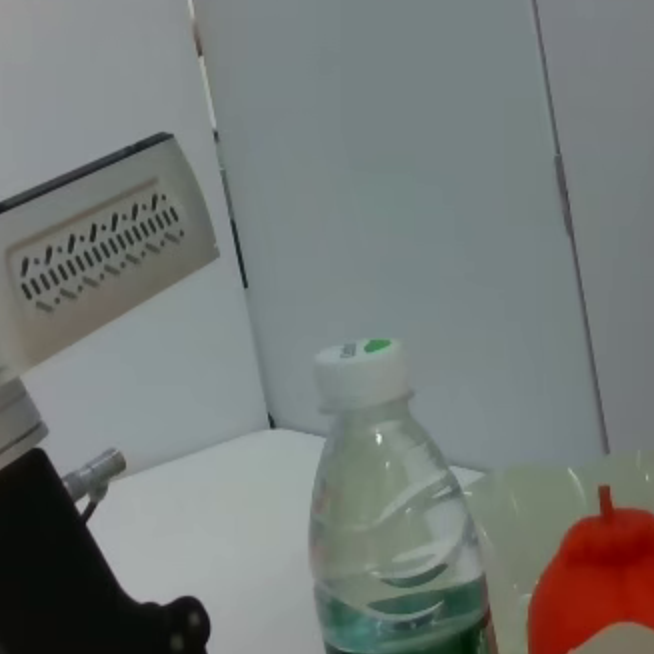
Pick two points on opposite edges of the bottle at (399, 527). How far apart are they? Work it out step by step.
True size ~ 5.5 cm
Edge pixels: (310, 543), (469, 516)
Size in pixels = sqrt((469 - 310)**2 + (543 - 516)**2) = 161 px
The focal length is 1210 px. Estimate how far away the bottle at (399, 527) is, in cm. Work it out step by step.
Distance from the camera = focal length * true size / size in pixels = 1210 * 5.5 / 161 = 41.3 cm
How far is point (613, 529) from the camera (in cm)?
50.4
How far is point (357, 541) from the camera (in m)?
0.40
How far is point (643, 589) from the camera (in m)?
0.48
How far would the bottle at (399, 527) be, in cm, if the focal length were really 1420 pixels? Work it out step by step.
Distance from the camera = focal length * true size / size in pixels = 1420 * 5.5 / 161 = 48.5 cm
